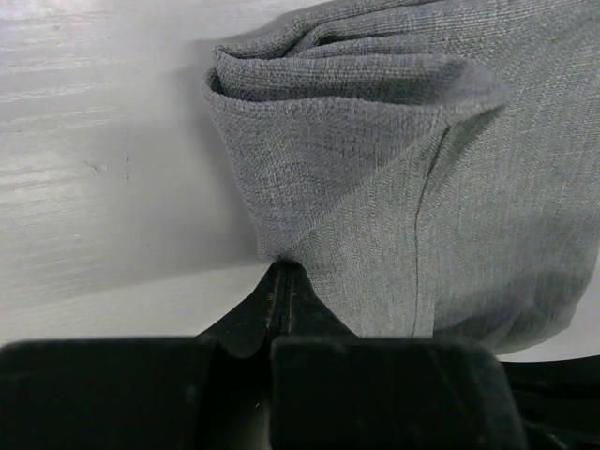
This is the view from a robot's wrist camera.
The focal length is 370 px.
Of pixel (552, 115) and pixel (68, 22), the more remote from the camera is pixel (552, 115).
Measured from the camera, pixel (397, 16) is 11 cm away.
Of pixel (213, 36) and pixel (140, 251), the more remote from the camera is pixel (140, 251).
